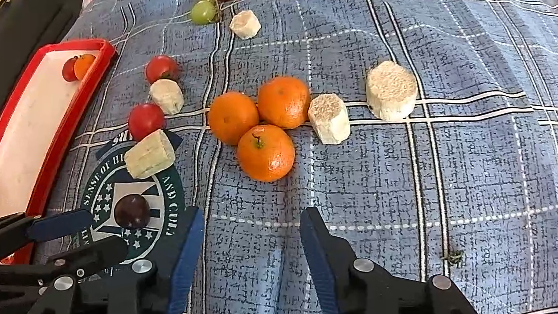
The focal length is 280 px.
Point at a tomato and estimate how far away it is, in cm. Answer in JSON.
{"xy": [145, 118], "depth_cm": 21.0}
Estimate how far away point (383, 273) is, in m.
0.070
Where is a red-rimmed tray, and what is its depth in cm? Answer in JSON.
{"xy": [41, 114], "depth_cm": 30.7}
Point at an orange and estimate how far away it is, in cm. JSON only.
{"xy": [232, 112], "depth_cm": 17.9}
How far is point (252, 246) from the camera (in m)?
0.160
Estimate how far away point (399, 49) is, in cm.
19.3
